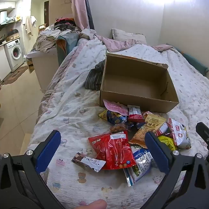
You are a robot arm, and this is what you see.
Q: Tell me which of the empty brown cardboard box located at (x=138, y=87) and the pink packet located at (x=115, y=107) is more distant from the lens.
A: the empty brown cardboard box
Q: How far is the white bag located at (x=179, y=135) away from the spot at pixel (x=131, y=56)?
A: 71.8 cm
Q: Please estimate how far the empty brown cardboard box located at (x=138, y=87) lies from the spot at pixel (x=47, y=63).
A: 76.9 cm
Q: What is the depth value of the red bag located at (x=114, y=151)?
A: 19.4 cm
Q: What distance is the white bag located at (x=179, y=135) from the camera at?
A: 20.5 cm
Q: How far back from the small dark bar located at (x=89, y=161) is the spot at pixel (x=40, y=73) along the optical axis?
A: 61.6 cm
Q: Ranking the striped dark garment located at (x=94, y=77) and the blue-and-white pack located at (x=140, y=164) by distance from the camera, which comes out farther?
A: the striped dark garment
Q: what is distance of the spot at pixel (x=47, y=63) to the camera
A: 71.6 cm
